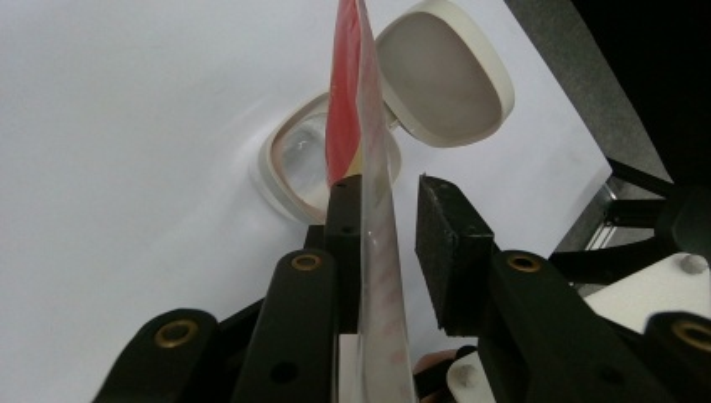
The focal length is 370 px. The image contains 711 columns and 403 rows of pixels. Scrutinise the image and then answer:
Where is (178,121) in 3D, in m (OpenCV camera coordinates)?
(-0.134, -0.061, 0.275)

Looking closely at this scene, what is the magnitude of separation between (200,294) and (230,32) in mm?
207

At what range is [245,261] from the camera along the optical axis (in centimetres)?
29.2

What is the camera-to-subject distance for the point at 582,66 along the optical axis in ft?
4.241

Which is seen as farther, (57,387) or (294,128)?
(57,387)

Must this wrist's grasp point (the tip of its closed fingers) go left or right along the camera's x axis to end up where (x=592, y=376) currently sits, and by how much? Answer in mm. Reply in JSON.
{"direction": "right", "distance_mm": 21}

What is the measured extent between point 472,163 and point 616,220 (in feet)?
4.366

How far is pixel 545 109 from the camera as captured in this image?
40.4 cm

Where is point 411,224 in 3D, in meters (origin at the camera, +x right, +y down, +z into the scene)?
(0.053, 0.021, 0.347)

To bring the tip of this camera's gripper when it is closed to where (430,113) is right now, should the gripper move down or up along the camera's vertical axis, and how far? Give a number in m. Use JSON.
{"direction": "up", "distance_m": 0.053}

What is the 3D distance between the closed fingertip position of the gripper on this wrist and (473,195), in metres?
0.283

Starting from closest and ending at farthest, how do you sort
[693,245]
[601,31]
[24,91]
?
[24,91] → [693,245] → [601,31]

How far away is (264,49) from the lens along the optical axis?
298 mm

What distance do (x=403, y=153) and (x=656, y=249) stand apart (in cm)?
35.0

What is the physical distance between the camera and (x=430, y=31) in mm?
164

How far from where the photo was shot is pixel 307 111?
8.49 inches

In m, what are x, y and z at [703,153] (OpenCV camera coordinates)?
(1.109, -0.154, 1.153)

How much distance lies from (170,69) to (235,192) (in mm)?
103

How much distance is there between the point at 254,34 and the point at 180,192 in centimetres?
14.0

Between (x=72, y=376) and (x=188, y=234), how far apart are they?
0.399ft

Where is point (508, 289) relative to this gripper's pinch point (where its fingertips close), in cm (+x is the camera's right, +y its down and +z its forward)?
(1.8, 1.4, -4.7)

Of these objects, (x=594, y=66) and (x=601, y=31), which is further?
(x=594, y=66)

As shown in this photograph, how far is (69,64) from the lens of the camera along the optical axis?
0.821 ft

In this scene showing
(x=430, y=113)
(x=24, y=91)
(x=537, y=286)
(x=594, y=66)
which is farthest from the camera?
(x=594, y=66)

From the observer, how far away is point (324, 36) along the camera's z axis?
31.5 centimetres

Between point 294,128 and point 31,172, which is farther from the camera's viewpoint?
point 31,172

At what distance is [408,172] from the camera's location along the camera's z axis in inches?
13.55
